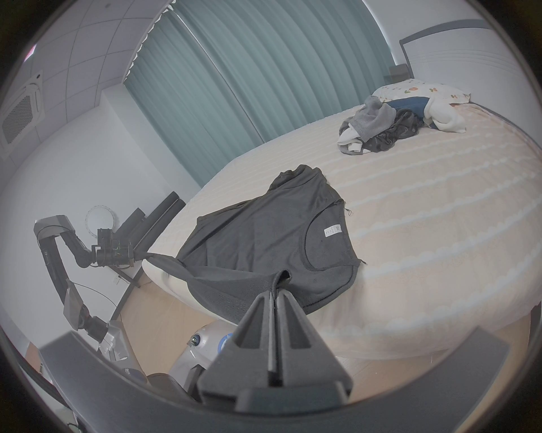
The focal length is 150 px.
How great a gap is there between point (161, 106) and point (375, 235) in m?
2.936

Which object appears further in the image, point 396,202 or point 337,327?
point 396,202

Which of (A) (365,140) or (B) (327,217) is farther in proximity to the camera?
(A) (365,140)

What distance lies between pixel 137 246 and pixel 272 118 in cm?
253.6

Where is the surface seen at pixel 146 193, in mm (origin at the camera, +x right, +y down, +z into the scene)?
(-2039, -372, 1940)

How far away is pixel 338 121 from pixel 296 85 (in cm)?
85.2

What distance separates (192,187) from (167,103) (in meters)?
1.559

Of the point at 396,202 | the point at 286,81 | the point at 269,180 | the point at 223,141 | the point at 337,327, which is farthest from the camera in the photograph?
the point at 223,141

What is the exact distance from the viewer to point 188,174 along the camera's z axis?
100.90 inches

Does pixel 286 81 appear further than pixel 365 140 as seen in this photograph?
Yes

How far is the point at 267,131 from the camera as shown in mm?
1664

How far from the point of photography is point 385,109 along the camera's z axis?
30.9 centimetres

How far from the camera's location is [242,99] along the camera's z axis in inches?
56.66

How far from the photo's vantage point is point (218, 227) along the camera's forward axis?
1.577 feet

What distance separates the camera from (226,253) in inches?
14.47

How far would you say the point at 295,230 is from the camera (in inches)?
12.02

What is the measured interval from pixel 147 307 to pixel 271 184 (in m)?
1.804

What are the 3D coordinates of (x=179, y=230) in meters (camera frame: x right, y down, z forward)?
(-0.515, 0.077, 0.746)

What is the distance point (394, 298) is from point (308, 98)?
1.772 meters

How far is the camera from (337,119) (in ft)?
2.811

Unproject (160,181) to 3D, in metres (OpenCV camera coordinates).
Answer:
(-1.904, -0.599, 2.120)

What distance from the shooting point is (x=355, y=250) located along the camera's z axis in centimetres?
20.9

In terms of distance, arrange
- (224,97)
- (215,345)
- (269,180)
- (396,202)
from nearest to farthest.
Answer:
(396,202), (215,345), (269,180), (224,97)
